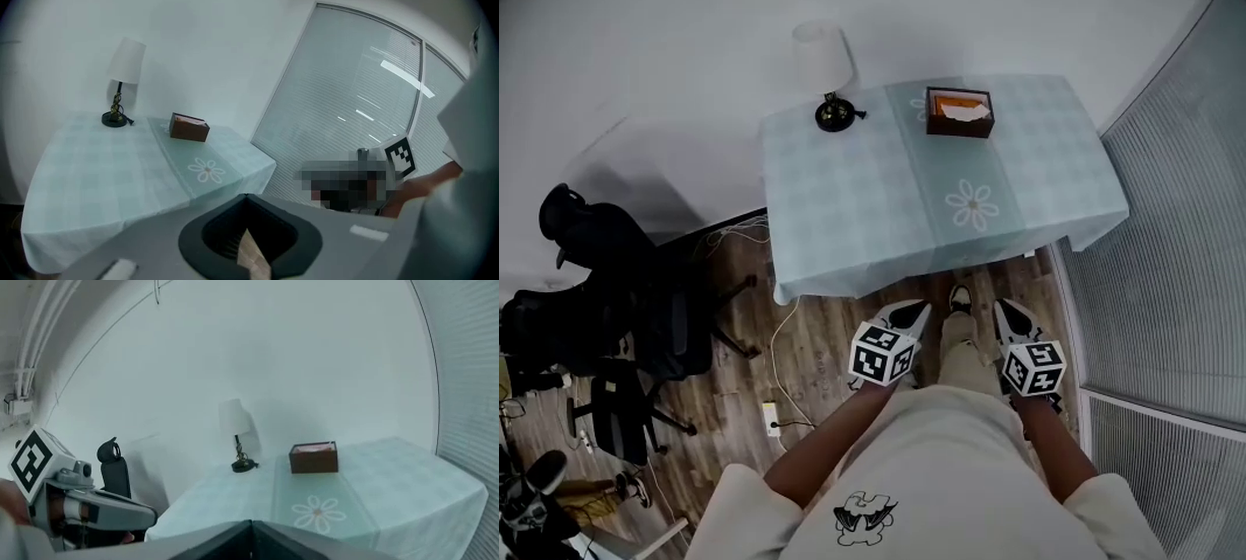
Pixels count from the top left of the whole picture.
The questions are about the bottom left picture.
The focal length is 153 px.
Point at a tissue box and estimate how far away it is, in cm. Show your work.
Pixel: (315, 457)
Opposite edges: (290, 460), (337, 456)
Apparent span = sqrt((337 - 290)^2 + (460 - 456)^2) = 47 px
True span ≈ 19.1 cm
Depth = focal length * true span / apparent span = 153 * 19.1 / 47 = 62.2 cm
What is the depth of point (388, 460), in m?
0.529
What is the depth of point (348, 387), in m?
0.739
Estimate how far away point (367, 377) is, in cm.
70.1
